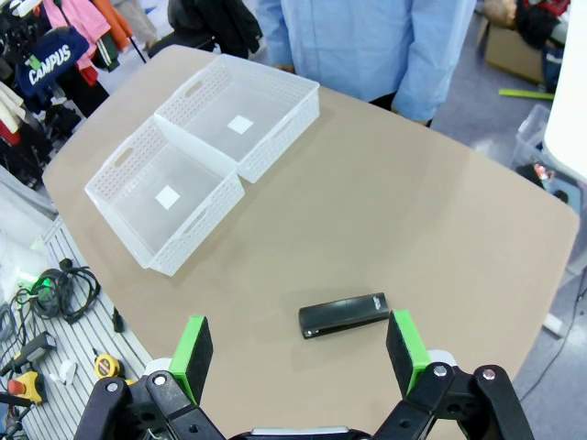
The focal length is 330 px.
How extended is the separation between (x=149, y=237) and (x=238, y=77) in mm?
405

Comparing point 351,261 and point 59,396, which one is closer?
point 351,261

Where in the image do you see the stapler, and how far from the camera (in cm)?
[345, 314], 40.2 cm

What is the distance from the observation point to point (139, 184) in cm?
65.2

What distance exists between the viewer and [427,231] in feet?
1.53

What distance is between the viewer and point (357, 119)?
59.2 centimetres

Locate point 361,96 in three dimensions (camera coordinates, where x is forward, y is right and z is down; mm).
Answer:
(681, 148, -284)

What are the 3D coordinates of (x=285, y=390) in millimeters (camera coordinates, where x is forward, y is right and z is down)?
(413, -11, 221)

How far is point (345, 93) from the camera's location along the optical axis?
0.69m

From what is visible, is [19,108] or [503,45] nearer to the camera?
[19,108]

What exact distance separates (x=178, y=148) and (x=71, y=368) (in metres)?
0.58

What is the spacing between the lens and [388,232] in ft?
1.57

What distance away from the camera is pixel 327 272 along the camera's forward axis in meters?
0.47

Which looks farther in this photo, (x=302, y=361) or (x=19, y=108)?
(x=19, y=108)

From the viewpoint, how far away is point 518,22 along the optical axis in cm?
137.1

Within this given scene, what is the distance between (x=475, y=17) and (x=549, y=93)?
105.6cm

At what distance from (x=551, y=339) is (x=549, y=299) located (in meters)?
1.04

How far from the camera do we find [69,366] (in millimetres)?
615
